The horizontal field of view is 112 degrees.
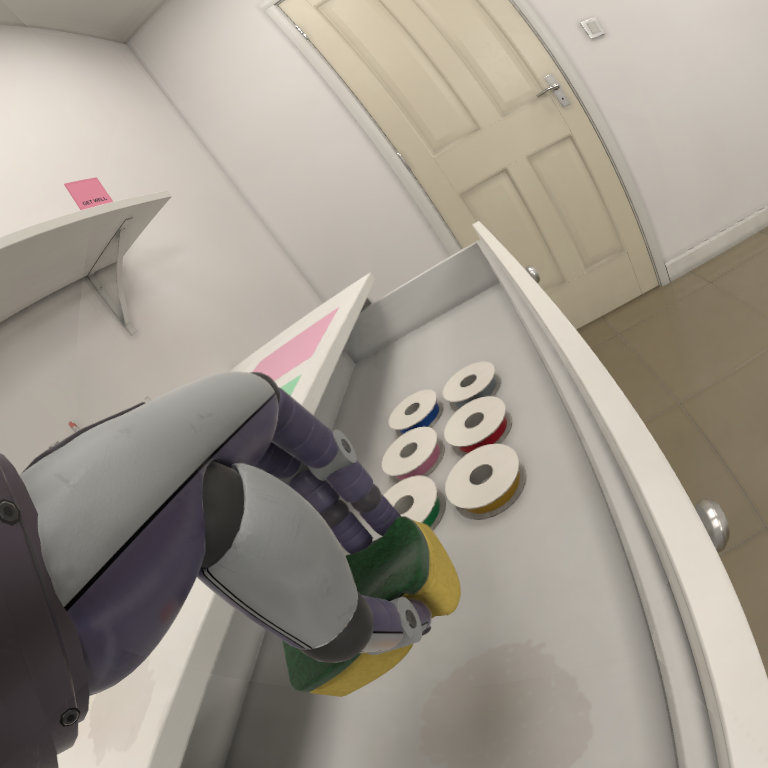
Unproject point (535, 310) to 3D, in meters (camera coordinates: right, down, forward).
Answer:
(0.130, -0.063, 0.316)

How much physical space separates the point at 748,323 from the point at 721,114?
104.2 cm

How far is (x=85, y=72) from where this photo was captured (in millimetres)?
830

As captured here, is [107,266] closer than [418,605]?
No

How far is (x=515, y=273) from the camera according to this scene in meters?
0.408

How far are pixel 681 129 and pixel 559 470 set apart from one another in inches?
72.30

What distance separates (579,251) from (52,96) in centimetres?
211.6

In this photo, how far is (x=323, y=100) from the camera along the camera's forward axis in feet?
4.231

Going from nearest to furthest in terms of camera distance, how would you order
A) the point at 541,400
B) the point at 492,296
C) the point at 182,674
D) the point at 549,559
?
the point at 182,674 < the point at 549,559 < the point at 541,400 < the point at 492,296

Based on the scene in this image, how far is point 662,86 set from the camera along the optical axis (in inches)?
40.54

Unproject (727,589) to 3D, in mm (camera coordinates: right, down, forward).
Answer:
(113, 68, 81)

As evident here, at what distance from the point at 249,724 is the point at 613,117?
79.46 inches

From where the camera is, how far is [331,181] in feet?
4.829

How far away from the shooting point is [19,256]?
389mm

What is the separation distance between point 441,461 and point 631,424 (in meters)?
0.302

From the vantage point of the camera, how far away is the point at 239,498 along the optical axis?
76 millimetres

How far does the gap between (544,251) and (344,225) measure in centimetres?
86.8

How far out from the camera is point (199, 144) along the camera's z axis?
4.541 ft

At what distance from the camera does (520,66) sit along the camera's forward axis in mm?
1134

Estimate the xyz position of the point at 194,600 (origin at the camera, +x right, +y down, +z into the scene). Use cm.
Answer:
(-13.0, 14.9, 21.9)

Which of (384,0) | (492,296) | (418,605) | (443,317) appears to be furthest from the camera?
(384,0)

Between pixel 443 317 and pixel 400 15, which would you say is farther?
pixel 400 15

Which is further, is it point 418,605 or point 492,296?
point 492,296
